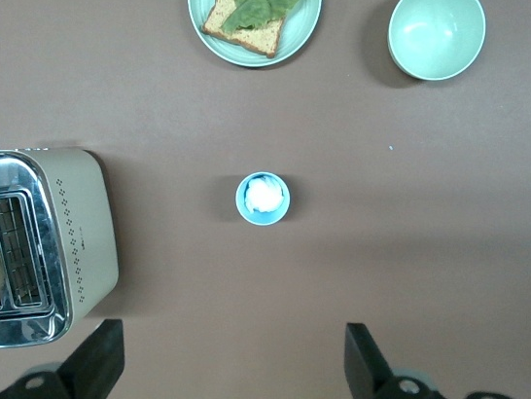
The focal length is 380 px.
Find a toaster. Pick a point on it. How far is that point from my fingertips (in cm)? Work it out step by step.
Where the fingertips would meet: at (235, 343), depth ≈ 16.4 cm
Toaster: at (38, 199), depth ≈ 45.2 cm
Ahead = object depth - fingertip depth = 45.2 - 16.4 = 28.8 cm
Right of the fingertips ≈ -25.6 cm
Down from the fingertips ≈ -6.4 cm
Straight-line distance = √(ahead² + right² + down²) = √(28.8² + (-25.6)² + (-6.4)²) = 39.1 cm
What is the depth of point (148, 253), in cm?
64.3
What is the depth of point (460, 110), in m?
0.59
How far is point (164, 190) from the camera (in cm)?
62.6
